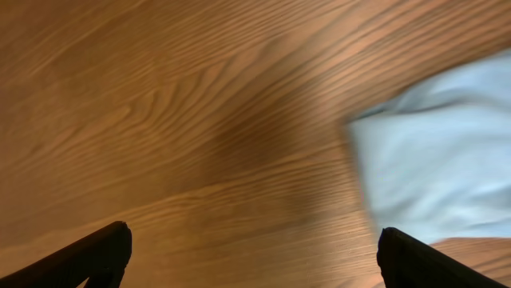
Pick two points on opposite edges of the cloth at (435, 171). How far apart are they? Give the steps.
Actual size ≈ 16.6 cm
Edge pixels: (429, 79), (441, 239)
Size in pixels = √((441 − 429)² + (239 − 79)²) = 160 px
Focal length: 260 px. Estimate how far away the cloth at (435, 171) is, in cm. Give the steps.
Depth = focal length × actual size / size in pixels = 260 × 16.6 / 160 = 27.0 cm
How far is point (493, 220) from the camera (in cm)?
25.6
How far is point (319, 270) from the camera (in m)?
0.307
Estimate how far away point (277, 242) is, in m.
0.308
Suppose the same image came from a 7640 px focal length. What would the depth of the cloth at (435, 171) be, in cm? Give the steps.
Depth = focal length × actual size / size in pixels = 7640 × 16.6 / 160 = 792.7 cm
